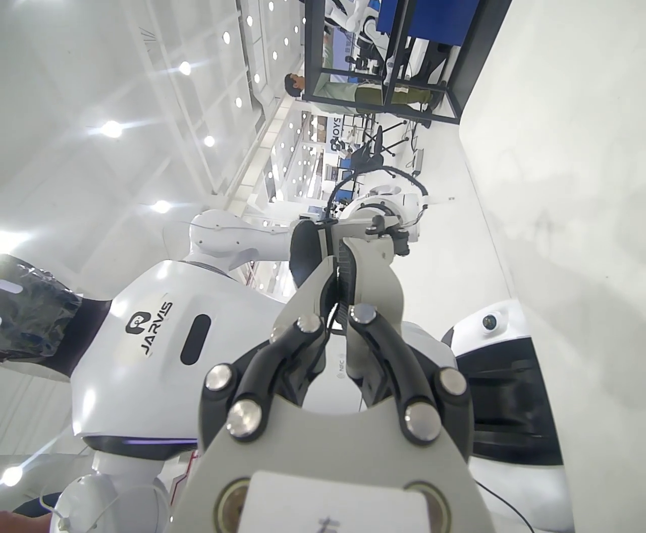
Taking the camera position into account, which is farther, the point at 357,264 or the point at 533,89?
the point at 533,89

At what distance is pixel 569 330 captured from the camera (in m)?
0.211

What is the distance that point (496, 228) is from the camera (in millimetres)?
329

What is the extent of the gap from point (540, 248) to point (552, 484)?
0.606 meters

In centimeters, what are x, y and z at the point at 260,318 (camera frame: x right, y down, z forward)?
(-10.1, 9.9, 40.1)

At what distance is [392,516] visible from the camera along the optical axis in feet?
0.145

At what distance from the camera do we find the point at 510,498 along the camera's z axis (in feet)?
1.787

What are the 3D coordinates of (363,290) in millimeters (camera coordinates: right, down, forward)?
(17, 13, 101)

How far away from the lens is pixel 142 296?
0.357m

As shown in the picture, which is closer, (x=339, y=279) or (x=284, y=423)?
(x=284, y=423)

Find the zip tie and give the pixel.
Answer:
(329,331)

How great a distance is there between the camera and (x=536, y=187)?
266mm

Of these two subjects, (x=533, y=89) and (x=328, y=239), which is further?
(x=533, y=89)

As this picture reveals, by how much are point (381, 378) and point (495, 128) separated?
0.423 m

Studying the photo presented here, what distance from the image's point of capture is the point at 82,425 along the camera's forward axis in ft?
0.974

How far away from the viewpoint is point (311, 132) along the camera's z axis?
603.0 cm

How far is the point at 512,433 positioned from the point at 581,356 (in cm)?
56.4

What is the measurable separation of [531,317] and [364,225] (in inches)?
8.43
